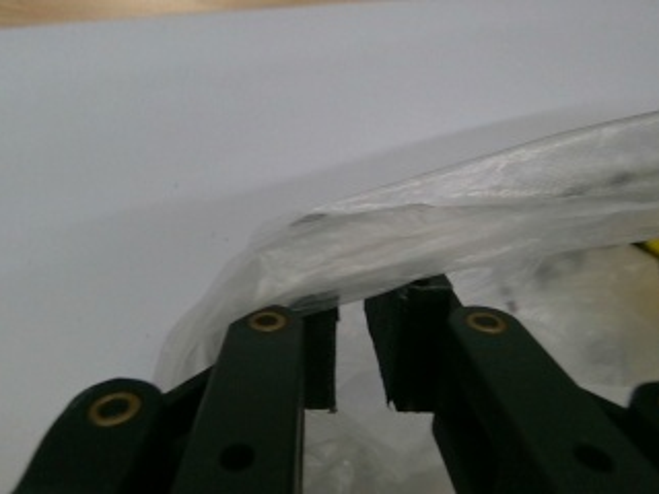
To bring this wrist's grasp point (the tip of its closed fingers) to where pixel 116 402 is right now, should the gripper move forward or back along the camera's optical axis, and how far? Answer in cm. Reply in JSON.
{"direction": "back", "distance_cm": 5.4}

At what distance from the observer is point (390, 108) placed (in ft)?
0.626

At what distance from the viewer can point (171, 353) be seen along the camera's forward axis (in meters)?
0.118

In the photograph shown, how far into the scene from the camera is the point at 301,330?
0.237ft

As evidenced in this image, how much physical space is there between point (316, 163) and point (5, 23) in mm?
149

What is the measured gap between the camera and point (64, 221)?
0.439 feet

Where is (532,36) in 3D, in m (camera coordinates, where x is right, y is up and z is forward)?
(0.107, 0.111, 0.241)

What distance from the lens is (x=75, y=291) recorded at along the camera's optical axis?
12.6 centimetres

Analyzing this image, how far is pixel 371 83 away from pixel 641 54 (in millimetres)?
172

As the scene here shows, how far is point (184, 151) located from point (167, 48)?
51 millimetres

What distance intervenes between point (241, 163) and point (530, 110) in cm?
14.0

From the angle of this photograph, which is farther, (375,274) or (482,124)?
(482,124)

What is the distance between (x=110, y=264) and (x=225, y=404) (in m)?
0.093

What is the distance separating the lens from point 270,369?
63mm

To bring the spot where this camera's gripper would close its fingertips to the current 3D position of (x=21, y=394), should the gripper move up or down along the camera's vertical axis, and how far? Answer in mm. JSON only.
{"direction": "down", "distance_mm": 32}

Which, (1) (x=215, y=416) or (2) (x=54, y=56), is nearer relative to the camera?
(1) (x=215, y=416)

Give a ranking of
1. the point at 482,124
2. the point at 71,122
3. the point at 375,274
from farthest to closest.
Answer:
the point at 482,124 > the point at 71,122 > the point at 375,274

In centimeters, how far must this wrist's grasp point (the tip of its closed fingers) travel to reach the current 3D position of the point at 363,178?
6.7

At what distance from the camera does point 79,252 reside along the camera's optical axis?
0.131m

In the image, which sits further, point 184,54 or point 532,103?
point 532,103

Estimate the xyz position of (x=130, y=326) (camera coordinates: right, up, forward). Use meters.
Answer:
(-0.058, -0.023, 0.126)

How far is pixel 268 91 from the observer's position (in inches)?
7.00

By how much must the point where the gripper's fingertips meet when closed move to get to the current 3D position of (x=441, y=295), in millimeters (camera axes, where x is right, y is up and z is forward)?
(17, -2, -31)

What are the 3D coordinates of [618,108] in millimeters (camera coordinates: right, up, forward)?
(145, 70, 232)

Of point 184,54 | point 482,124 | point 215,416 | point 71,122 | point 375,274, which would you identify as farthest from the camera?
point 482,124

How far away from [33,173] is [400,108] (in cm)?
14.2

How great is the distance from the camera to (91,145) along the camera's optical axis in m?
0.147
